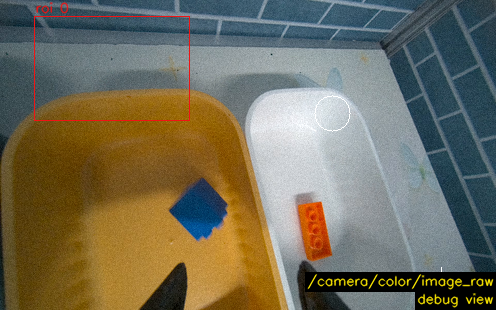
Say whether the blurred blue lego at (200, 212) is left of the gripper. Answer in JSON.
{"estimate": true}

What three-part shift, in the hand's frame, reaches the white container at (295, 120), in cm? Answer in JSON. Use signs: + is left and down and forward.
{"left_cm": -7.6, "down_cm": -3.4, "forward_cm": 17.7}

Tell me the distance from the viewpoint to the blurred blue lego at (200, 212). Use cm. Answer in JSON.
{"estimate_cm": 15.6}

